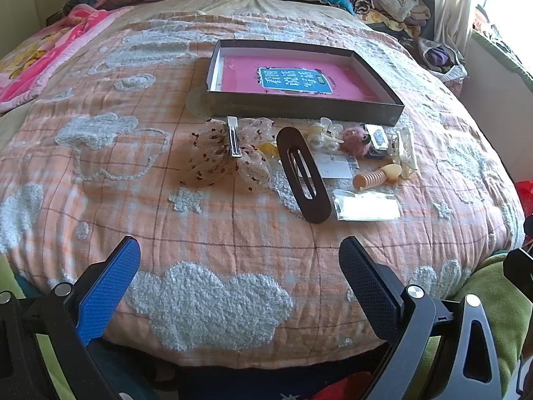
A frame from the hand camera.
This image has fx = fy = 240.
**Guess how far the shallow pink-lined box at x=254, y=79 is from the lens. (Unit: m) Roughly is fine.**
0.40 meters

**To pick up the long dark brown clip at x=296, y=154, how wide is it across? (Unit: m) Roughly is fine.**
0.03 meters

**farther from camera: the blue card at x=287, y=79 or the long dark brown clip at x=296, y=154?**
The blue card

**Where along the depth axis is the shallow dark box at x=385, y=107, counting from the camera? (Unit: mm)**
305 millimeters

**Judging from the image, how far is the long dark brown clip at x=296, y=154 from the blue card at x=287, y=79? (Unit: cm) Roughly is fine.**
20 centimeters

